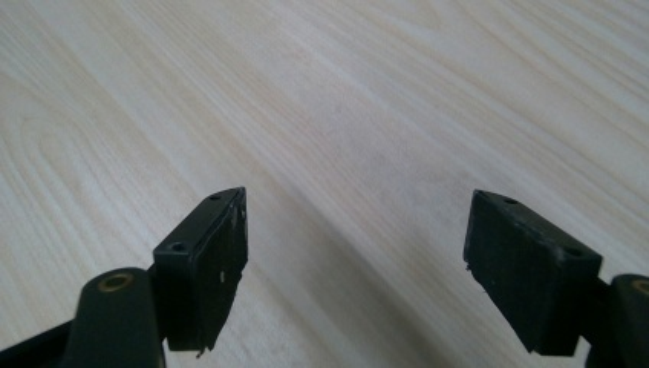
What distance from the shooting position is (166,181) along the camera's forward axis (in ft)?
0.47

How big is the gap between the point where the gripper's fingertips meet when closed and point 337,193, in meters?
0.02

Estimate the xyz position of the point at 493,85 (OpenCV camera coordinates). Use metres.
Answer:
(0.074, -0.043, 0.144)

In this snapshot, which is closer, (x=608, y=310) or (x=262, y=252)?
(x=608, y=310)

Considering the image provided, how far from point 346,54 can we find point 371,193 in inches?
2.62

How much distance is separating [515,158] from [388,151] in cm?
5.1

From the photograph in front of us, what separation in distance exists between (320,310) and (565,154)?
11.6 cm

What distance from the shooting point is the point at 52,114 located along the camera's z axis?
0.512ft

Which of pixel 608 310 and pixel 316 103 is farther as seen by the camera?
pixel 316 103

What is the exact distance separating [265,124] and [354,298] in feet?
0.27

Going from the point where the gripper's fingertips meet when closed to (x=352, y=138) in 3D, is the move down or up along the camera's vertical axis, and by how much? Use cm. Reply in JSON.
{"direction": "up", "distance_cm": 2.6}

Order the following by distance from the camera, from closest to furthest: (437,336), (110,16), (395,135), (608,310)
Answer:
(608,310), (437,336), (395,135), (110,16)

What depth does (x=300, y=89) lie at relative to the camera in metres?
0.15

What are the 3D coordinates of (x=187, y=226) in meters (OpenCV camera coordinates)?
(-0.030, 0.009, 0.072)

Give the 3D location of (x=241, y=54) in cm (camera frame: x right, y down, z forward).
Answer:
(-3.9, -6.1, 15.7)

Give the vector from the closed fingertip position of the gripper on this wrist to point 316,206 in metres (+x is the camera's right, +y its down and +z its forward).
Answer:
(-0.012, 0.003, 0.023)

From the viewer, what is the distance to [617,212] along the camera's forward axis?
0.13 meters

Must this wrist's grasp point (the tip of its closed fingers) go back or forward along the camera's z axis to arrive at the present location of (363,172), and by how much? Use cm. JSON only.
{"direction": "forward", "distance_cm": 2.5}

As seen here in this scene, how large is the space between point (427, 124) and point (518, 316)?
0.283ft

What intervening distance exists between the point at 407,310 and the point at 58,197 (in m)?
0.15

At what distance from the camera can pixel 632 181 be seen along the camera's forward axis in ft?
0.42

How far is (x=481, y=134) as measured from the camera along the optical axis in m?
0.14

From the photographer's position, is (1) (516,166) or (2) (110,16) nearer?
(1) (516,166)

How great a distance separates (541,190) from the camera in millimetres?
130

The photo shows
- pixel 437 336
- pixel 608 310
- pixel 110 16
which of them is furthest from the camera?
pixel 110 16

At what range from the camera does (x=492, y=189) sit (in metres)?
0.13

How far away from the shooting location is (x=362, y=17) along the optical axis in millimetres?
157
